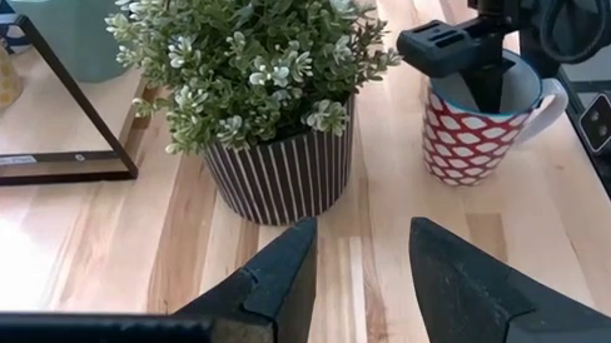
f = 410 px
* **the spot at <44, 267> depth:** 360mm
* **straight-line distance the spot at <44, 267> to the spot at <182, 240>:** 117mm
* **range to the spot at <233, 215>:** 374mm
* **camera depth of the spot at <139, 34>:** 233mm
